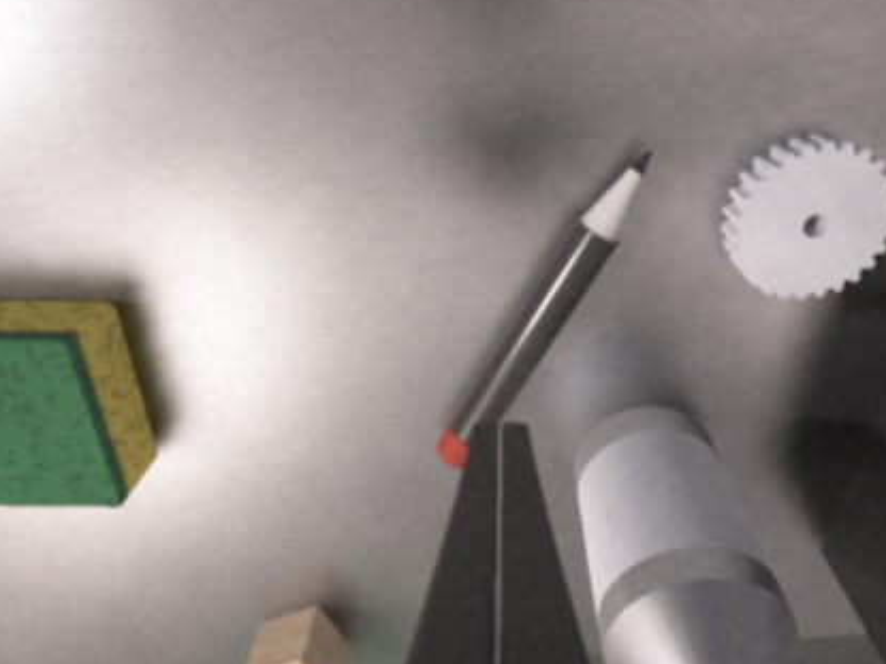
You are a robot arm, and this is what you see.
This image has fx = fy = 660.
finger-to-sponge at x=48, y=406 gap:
6.5 inches
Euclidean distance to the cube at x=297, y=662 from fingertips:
7.7 inches
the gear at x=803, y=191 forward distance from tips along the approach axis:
3.0 inches
